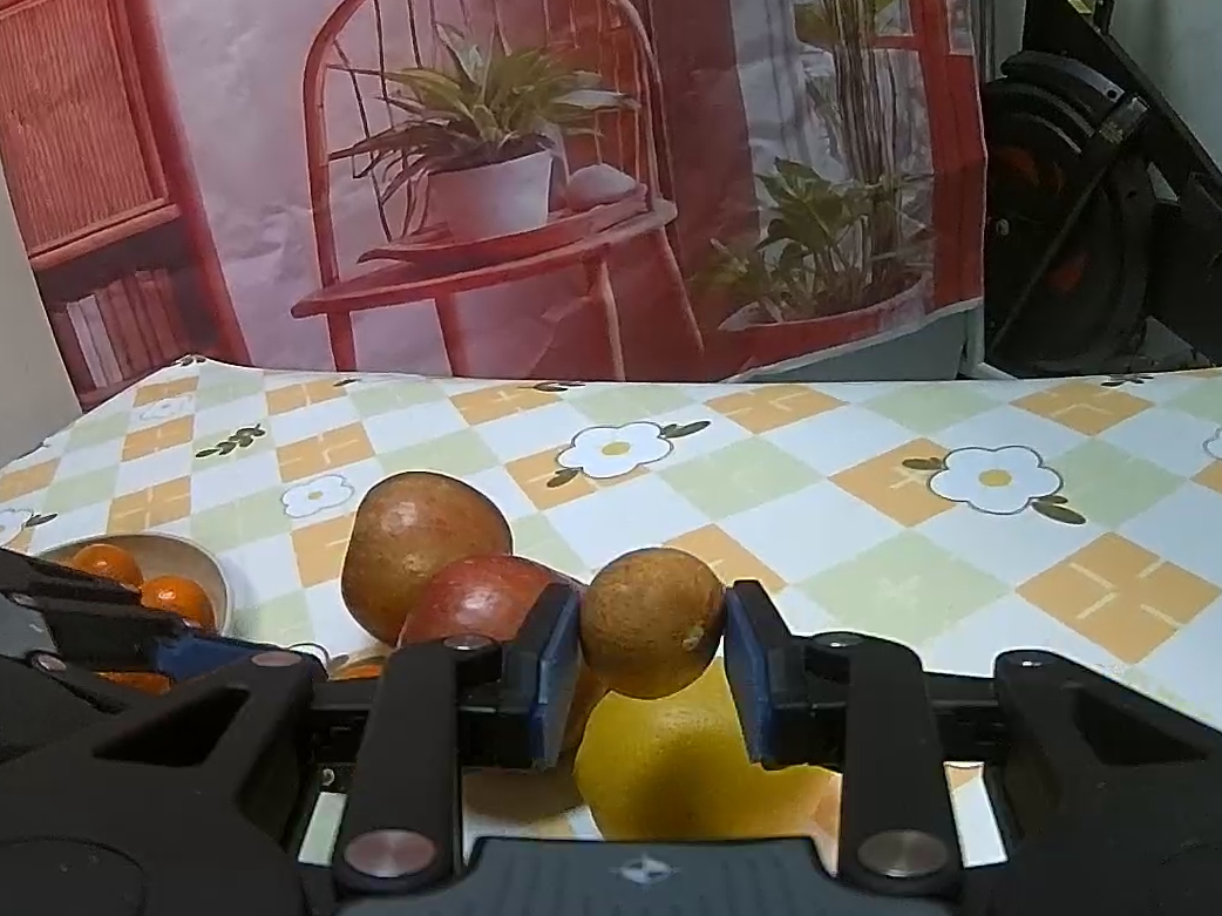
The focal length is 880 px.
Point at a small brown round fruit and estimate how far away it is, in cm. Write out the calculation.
Location: (653, 605)
Endpoints: (652, 549), (652, 698)
Size in pixels = 698 - 549 = 149 px
Physical size: about 2.4 cm
Depth = focal length * physical size / size in pixels = 880 * 2.4 / 149 = 14.2 cm
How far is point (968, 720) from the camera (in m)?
0.086
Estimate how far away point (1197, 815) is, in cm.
5.3
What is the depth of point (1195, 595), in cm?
25.3
